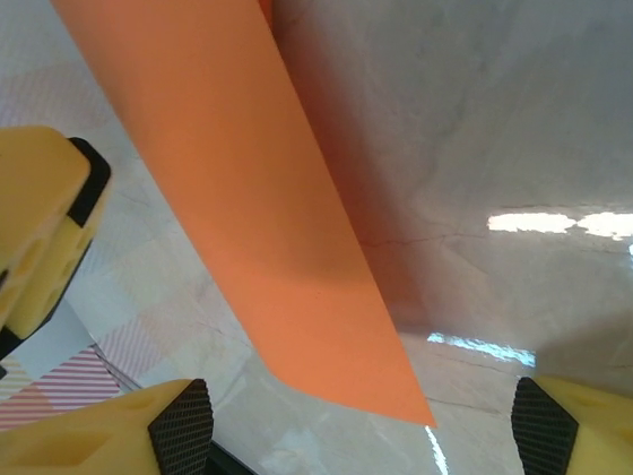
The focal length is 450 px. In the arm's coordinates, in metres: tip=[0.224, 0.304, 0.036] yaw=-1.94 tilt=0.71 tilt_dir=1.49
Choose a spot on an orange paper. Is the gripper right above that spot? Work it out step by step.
Orange paper: at (172, 35)
Where the gripper would land: (427, 327)
Error right in the picture ~ -0.080 m
Error up in the picture ~ 0.057 m
Picture right, in the arm's axes = (cos(yaw), sin(yaw)) = (cos(-1.94), sin(-1.94)) = (-0.361, -0.933)
Picture up, in the arm's axes = (-sin(yaw), cos(yaw)) = (0.933, -0.361)
Move = error right * picture right + error up * picture up = -0.080 * (-0.361, -0.933) + 0.057 * (0.933, -0.361) = (0.082, 0.054) m
Goal = tip + move = (0.224, 0.304) + (0.082, 0.054) = (0.306, 0.358) m
Distance to move = sqrt(0.082**2 + 0.054**2) = 0.098 m
Lined up (within 0.02 m)? 0.098 >= 0.02, so no
